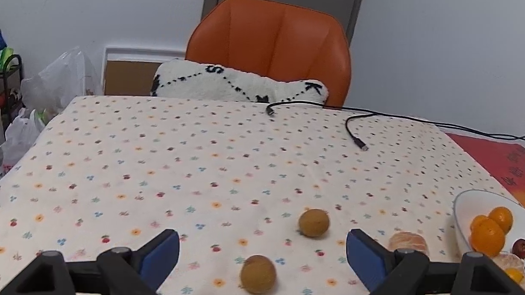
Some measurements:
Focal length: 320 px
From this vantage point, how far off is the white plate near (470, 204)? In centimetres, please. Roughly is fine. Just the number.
32

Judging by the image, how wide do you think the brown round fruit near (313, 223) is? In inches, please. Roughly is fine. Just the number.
1

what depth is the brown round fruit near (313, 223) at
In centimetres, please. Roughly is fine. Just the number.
27

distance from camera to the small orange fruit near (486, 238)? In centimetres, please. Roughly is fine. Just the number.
27

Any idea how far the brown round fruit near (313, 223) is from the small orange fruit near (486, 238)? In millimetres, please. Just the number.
190

